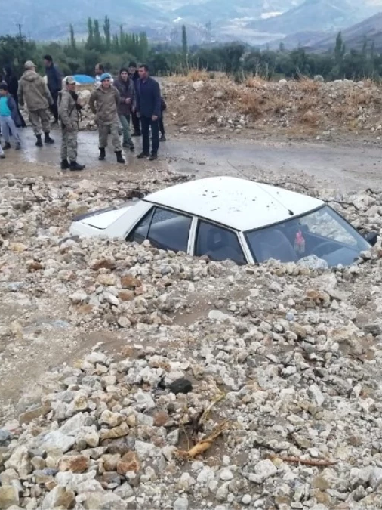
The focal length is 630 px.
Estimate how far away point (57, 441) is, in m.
3.596
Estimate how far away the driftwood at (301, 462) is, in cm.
352.0
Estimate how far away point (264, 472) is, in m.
3.415
